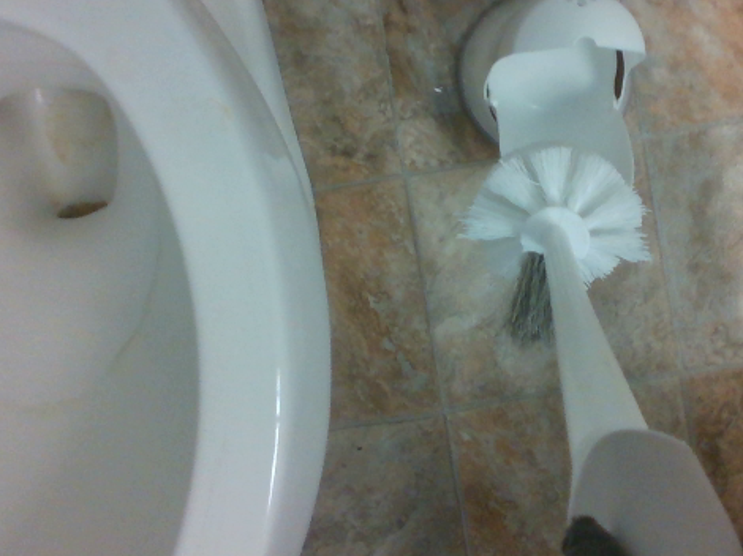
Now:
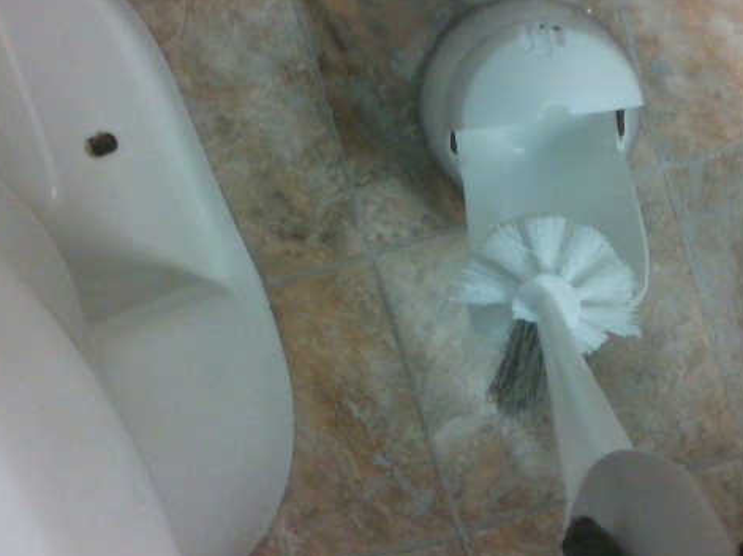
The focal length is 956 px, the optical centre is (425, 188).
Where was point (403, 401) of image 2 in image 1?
[415, 301]
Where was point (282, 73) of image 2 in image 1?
[353, 24]
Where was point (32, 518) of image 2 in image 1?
[260, 188]
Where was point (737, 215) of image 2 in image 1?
[695, 181]
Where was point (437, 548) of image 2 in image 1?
[425, 427]
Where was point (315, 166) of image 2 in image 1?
[368, 100]
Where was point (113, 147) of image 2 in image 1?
hidden
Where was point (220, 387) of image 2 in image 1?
hidden
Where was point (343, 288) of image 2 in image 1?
[379, 202]
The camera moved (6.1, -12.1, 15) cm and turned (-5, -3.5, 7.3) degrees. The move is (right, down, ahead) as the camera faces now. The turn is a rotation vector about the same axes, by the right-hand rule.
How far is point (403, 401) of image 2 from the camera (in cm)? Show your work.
Same point in image 1: (415, 301)
Lens distortion: small
With the camera's turn undone = (415, 301) rotated by (5, 3.5, -7.3) degrees = (482, 214)
Shift in y = 214 - 401 = -187 px
Pixels from centre = 214 - 188 = 26 px
Depth = (focal length * move down - pixels from centre * move ahead) / shift = (956 * (-12.1) - 26 * 15) / (-187) = (-11567.6 - 390) / (-187) = -11957.6 / (-187) = 63.9 cm
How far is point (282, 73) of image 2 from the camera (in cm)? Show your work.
Same point in image 1: (353, 24)
Lens distortion: small
With the camera's turn undone = (353, 24) rotated by (5, 3.5, -7.3) degrees = (385, -55)
Shift in y = -55 - 73 = -128 px
Pixels from centre = -55 - 188 = -243 px
Depth = (focal length * move down - pixels from centre * move ahead) / shift = (956 * (-12.1) - (-243) * 15) / (-128) = (-11567.6 - (-3645)) / (-128) = -7922.6 / (-128) = 61.9 cm
